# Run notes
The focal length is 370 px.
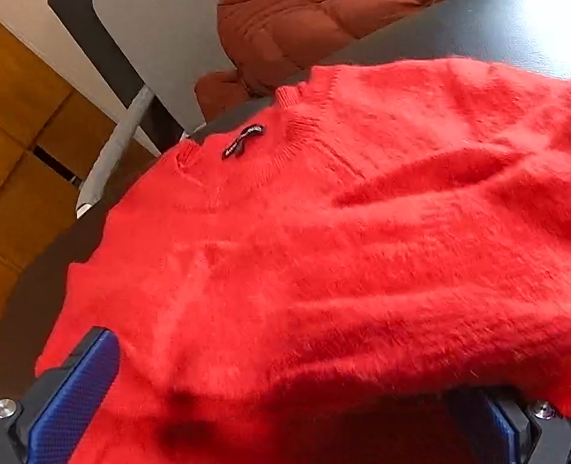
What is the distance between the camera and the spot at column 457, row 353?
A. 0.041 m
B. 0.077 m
B. 0.077 m
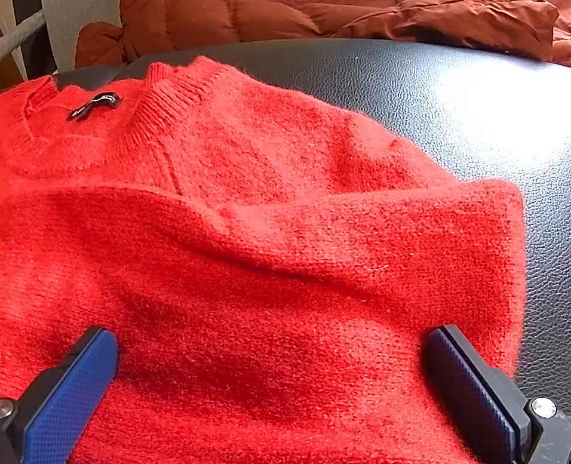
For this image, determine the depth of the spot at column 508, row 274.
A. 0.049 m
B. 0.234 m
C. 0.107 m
C. 0.107 m
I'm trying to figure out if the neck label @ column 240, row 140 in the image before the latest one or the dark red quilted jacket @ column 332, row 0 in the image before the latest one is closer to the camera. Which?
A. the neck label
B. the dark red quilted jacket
A. the neck label
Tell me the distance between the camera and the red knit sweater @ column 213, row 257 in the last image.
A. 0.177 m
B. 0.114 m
B. 0.114 m
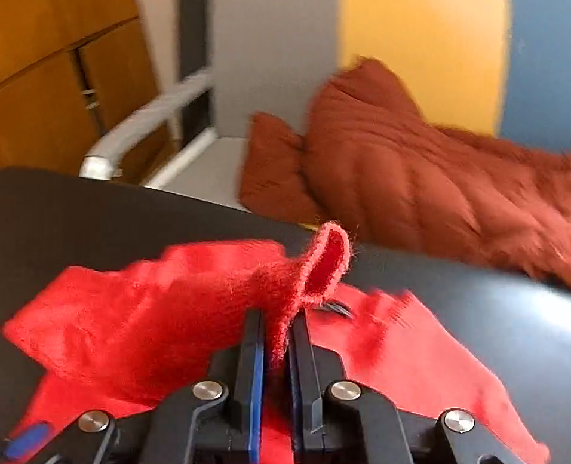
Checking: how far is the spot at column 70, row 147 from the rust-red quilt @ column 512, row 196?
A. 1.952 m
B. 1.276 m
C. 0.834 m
B. 1.276 m
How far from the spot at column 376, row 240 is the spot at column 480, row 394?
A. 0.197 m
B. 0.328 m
B. 0.328 m
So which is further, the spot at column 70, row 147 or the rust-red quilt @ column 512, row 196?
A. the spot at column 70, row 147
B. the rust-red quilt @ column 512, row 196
A. the spot at column 70, row 147
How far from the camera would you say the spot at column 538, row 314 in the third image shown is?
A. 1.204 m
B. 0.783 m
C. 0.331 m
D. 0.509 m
C. 0.331 m
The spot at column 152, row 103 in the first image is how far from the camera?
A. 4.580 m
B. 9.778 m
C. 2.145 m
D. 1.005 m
D. 1.005 m
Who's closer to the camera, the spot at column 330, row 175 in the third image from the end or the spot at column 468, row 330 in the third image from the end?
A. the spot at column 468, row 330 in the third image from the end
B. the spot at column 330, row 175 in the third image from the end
A. the spot at column 468, row 330 in the third image from the end
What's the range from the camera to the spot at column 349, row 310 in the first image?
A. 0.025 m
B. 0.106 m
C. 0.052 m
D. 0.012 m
B. 0.106 m
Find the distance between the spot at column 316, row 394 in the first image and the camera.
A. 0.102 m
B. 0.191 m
A. 0.102 m
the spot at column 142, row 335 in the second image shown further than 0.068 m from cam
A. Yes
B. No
A. Yes
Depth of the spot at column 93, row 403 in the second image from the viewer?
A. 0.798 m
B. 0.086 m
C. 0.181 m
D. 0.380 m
B. 0.086 m
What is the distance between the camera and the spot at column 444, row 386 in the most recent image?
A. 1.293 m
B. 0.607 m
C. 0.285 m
C. 0.285 m
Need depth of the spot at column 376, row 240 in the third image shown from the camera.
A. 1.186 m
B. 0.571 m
B. 0.571 m
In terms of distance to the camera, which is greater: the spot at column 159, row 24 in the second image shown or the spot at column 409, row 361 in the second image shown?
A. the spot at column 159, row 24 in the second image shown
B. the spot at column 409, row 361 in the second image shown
A. the spot at column 159, row 24 in the second image shown
